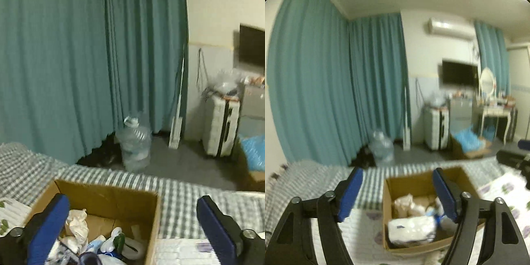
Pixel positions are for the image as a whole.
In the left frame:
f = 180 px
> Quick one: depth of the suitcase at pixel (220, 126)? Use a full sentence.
From the look of it, the suitcase at pixel (220, 126) is 5.0 ft from the camera.
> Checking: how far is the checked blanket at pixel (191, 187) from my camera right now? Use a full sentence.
The distance from the camera to the checked blanket at pixel (191, 187) is 1.4 ft.
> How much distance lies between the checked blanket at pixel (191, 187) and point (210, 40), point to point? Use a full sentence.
The straight-line distance between the checked blanket at pixel (191, 187) and point (210, 40) is 5.7 ft.
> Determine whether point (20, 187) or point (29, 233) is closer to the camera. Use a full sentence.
Between point (20, 187) and point (29, 233), the one more in the foreground is point (29, 233).
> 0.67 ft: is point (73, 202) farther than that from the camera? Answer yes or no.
Yes.
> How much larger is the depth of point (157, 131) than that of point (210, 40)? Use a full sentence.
The distance from the camera to point (157, 131) exceeds that to point (210, 40) by 2.1 ft.
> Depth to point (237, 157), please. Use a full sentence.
The camera is separated from point (237, 157) by 4.8 ft.
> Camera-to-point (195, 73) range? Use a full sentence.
The camera depth at point (195, 73) is 5.9 ft.
